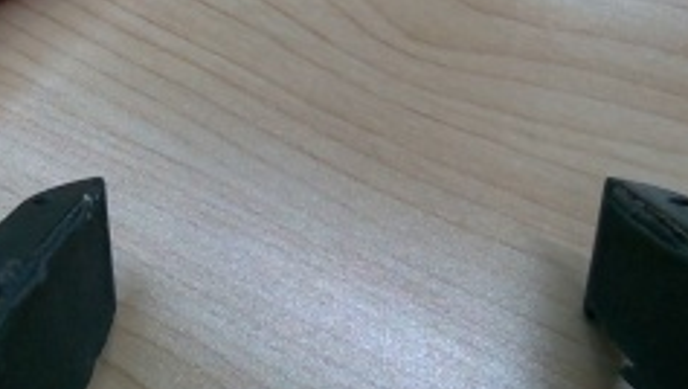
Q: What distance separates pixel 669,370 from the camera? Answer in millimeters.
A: About 79 mm
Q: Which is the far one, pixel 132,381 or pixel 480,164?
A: Pixel 480,164
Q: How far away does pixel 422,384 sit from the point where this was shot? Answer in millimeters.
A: About 100 mm
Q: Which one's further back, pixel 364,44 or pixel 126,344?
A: Pixel 364,44
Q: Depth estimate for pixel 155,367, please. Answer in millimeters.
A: About 99 mm
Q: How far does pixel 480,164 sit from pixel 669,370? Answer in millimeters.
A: About 50 mm
